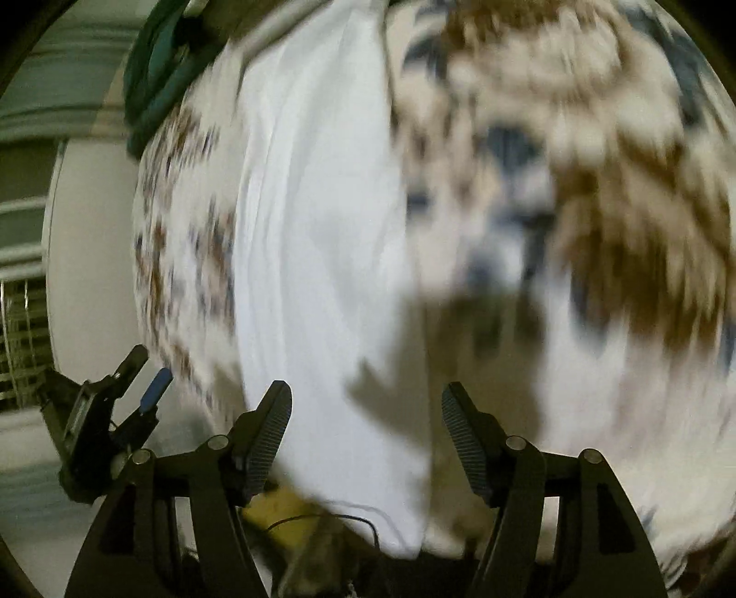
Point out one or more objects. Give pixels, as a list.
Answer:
- blanket [575, 161]

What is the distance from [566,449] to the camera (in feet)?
0.436

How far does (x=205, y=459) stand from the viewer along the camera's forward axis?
0.068 m

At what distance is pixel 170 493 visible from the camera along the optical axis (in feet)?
0.189

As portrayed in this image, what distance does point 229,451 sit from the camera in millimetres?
73
